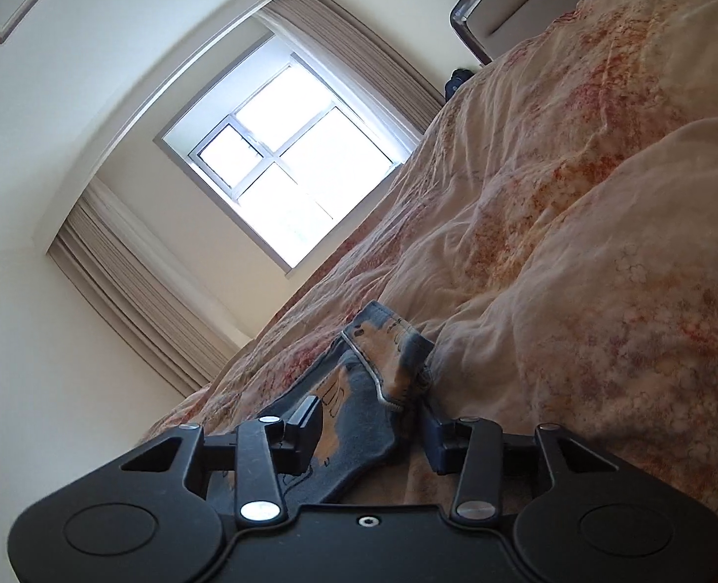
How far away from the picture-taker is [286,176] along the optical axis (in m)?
3.36

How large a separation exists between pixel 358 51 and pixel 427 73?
1.846 ft

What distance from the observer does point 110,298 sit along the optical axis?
2533mm

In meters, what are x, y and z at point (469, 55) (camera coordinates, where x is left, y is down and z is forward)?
(-0.669, -1.485, 1.883)

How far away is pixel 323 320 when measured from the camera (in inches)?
16.67

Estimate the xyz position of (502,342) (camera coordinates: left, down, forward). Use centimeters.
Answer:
(-5.7, 2.0, 13.8)

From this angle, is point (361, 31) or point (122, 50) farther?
point (361, 31)

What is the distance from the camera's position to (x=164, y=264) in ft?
8.39

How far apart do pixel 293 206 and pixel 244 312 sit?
3.788 feet

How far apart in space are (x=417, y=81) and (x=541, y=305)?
115.88 inches

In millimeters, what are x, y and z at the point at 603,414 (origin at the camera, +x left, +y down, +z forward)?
(-69, 34, 83)

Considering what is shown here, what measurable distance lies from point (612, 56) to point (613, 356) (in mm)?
204

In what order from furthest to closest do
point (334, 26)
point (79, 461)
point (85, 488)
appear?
point (334, 26)
point (79, 461)
point (85, 488)

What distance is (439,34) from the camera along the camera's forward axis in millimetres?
1903

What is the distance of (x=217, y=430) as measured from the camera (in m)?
0.43

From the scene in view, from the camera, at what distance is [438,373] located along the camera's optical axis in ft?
0.50

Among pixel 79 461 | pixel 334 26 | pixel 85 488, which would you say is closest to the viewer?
pixel 85 488

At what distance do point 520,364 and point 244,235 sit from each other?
283.0cm

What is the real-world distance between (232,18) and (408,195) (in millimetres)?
2816

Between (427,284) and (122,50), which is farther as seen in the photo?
(122,50)

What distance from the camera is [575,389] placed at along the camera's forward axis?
9.5 cm

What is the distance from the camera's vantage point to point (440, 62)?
2.20m

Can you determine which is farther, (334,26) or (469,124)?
(334,26)
